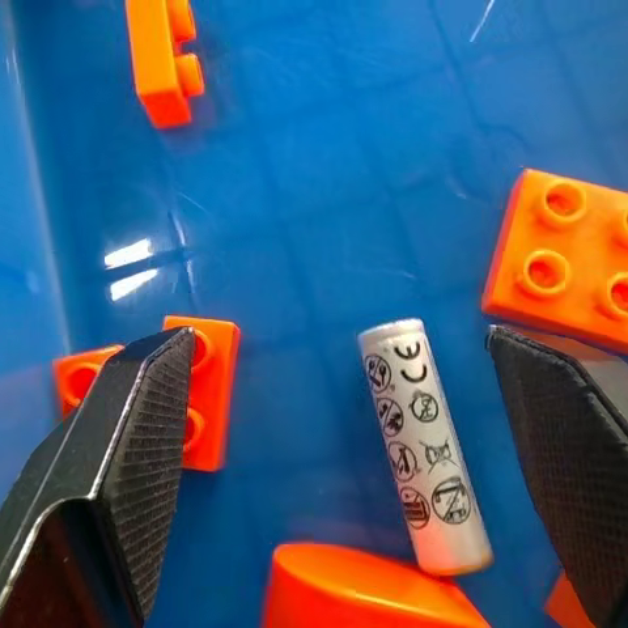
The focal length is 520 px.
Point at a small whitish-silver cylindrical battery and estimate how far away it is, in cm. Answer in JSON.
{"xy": [445, 523], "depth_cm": 10.1}
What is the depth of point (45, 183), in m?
0.139
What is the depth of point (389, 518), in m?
0.114
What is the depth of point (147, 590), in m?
0.068
